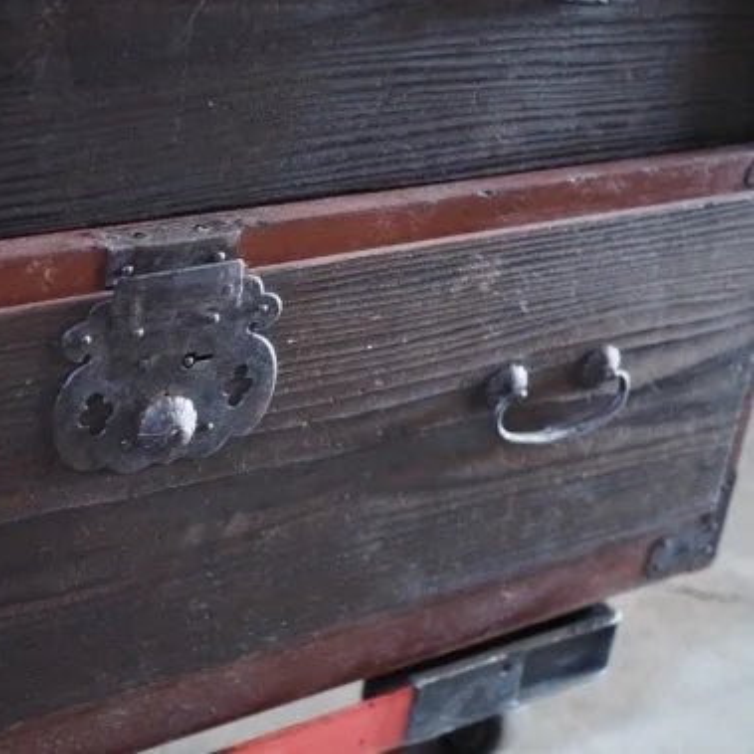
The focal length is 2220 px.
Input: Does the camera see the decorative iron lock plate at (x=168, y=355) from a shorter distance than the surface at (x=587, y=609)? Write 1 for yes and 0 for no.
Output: 1
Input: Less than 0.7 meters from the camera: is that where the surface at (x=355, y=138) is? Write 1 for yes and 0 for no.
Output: 0
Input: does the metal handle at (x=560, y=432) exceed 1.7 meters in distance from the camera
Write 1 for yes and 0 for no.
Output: 0
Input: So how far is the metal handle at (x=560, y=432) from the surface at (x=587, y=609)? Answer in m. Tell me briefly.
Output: From the metal handle at (x=560, y=432) to the surface at (x=587, y=609) it is 0.21 meters.
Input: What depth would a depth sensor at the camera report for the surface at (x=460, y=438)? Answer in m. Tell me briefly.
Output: The camera is separated from the surface at (x=460, y=438) by 1.35 meters.
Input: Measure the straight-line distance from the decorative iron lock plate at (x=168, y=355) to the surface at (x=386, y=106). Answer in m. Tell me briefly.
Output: The decorative iron lock plate at (x=168, y=355) and the surface at (x=386, y=106) are 0.19 meters apart.
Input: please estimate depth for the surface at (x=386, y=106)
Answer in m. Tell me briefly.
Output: The surface at (x=386, y=106) lies at roughly 1.24 meters from the camera.
